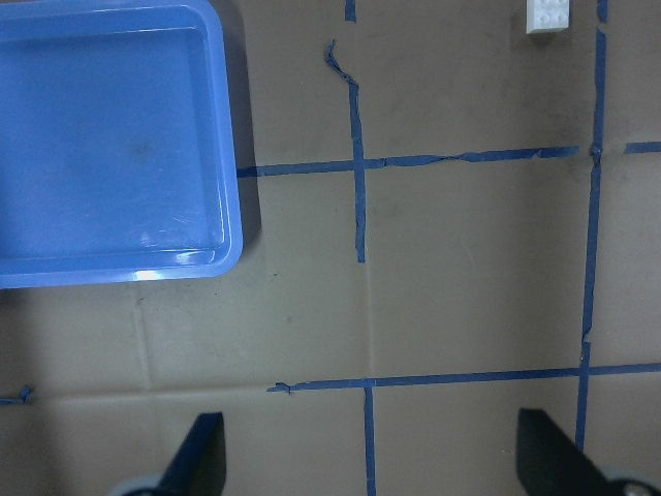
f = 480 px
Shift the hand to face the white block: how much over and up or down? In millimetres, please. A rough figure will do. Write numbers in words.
One hundred eighty millimetres to the right / two hundred thirty-six millimetres up

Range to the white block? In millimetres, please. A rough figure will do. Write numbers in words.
Four hundred twenty-nine millimetres

